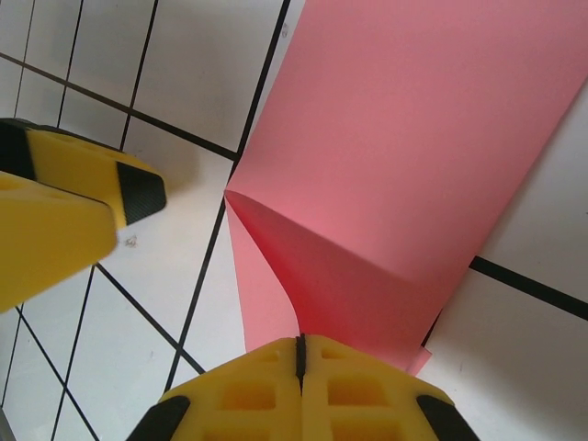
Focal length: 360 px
(1) Of the spot at (558, 288) and the spot at (233, 72), which one is farther from the camera?
Solution: The spot at (233, 72), by depth.
(2) the depth at the spot at (534, 98)?
Solution: About 9.6 cm from the camera.
(3) how far away is the spot at (510, 160) from the camera in this shot
Solution: 9.9 cm from the camera.
(4) If you measured straight from the spot at (233, 72) to the spot at (534, 98) with a ruler, what would you get?
Solution: It's about 12.0 cm.
(5) From this vantage point, how far off is the spot at (231, 356)?
Solution: About 16.1 cm from the camera.
